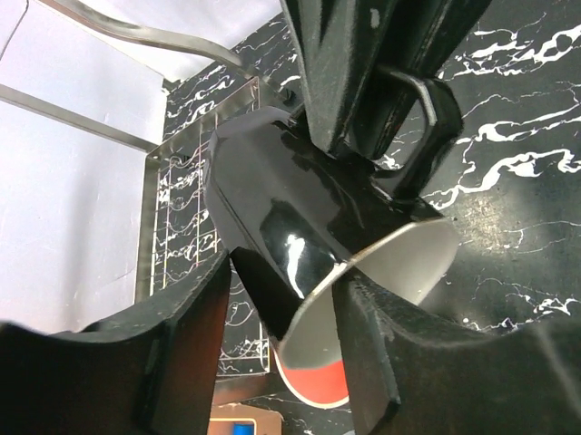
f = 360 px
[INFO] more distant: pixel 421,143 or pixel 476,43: Pixel 476,43
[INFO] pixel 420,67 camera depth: 12.4 centimetres
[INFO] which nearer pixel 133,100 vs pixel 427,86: Pixel 427,86
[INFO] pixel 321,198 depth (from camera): 11.9 centimetres
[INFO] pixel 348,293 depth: 10.9 centimetres
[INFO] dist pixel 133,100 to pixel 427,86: 78.9 centimetres
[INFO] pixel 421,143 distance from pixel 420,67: 3.5 centimetres
